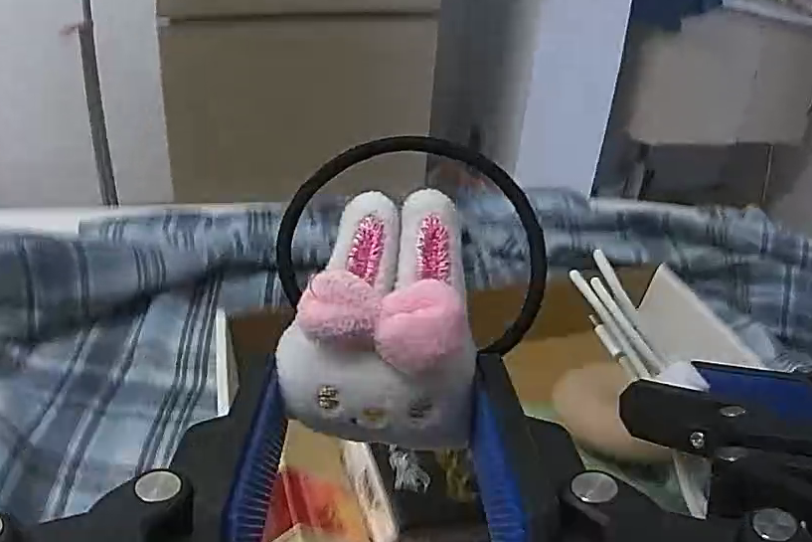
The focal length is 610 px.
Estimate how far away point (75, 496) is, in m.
0.21
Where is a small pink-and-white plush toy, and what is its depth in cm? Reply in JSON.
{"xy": [379, 351], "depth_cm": 10.7}
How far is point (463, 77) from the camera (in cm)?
163.3
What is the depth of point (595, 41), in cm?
128.6
